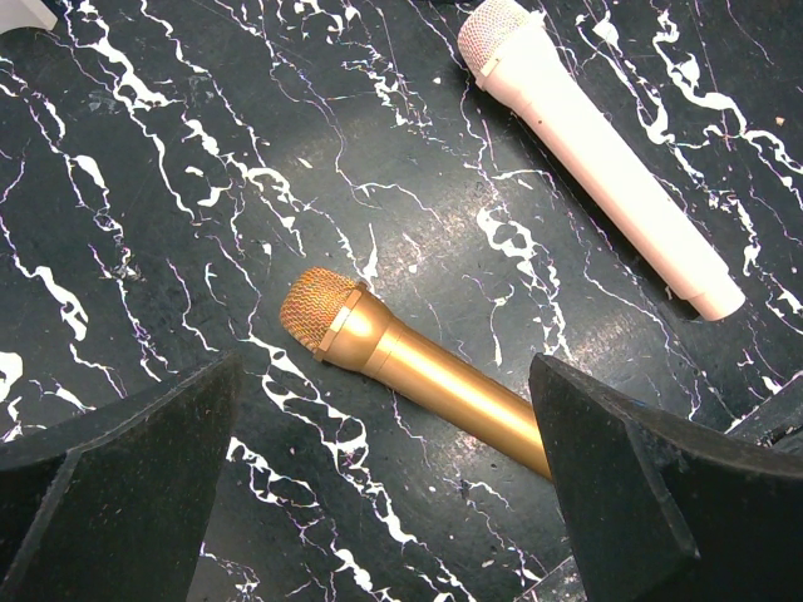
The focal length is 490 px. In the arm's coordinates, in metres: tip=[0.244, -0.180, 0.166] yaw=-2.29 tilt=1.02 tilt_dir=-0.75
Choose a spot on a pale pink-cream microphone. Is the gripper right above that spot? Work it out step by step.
Pale pink-cream microphone: pixel (508, 50)
Where the gripper would land: (376, 370)
Error right in the image ≈ 0.074 m
Error up in the image ≈ 0.181 m
Image right, in the arm's axes = (cos(yaw), sin(yaw)) = (cos(-2.29), sin(-2.29)) = (-0.659, -0.752)
Image up, in the arm's axes = (-sin(yaw), cos(yaw)) = (0.752, -0.659)
Move = error right × image right + error up × image up = 0.074 × (-0.659, -0.752) + 0.181 × (0.752, -0.659) = (0.087, -0.175) m
Goal = tip + move = (0.244, -0.180) + (0.087, -0.175) = (0.331, -0.355) m
Distance to move = √(0.087² + (-0.175)²) = 0.195 m
Lined up (within 0.02 m)? 0.195 ≥ 0.02, so no
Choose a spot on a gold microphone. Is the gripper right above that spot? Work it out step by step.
Gold microphone: pixel (330, 312)
Where the gripper would land: (376, 370)
Error right in the image ≈ -0.024 m
Error up in the image ≈ 0.029 m
Image right, in the arm's axes = (cos(yaw), sin(yaw)) = (cos(-2.29), sin(-2.29)) = (-0.659, -0.752)
Image up, in the arm's axes = (-sin(yaw), cos(yaw)) = (0.752, -0.659)
Move = error right × image right + error up × image up = -0.024 × (-0.659, -0.752) + 0.029 × (0.752, -0.659) = (0.038, -0.001) m
Goal = tip + move = (0.244, -0.180) + (0.038, -0.001) = (0.282, -0.181) m
Distance to move = √(0.038² + (-0.001)²) = 0.038 m
Lined up (within 0.02 m)? 0.038 ≥ 0.02, so no
